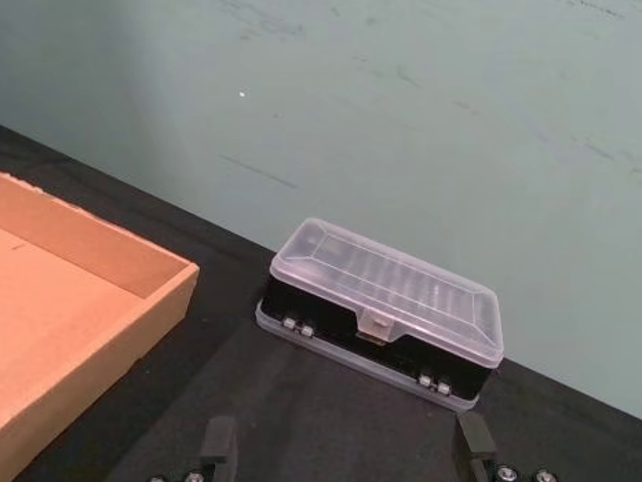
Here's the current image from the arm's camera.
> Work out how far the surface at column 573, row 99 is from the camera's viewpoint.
It's roughly 58.0 centimetres from the lens.
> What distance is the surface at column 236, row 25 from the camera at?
66.8 centimetres from the camera.
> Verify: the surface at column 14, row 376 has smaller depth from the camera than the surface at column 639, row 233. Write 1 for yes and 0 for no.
1
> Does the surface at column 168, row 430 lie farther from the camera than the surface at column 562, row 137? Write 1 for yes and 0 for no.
0
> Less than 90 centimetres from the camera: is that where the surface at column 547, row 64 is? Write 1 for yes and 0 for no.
1
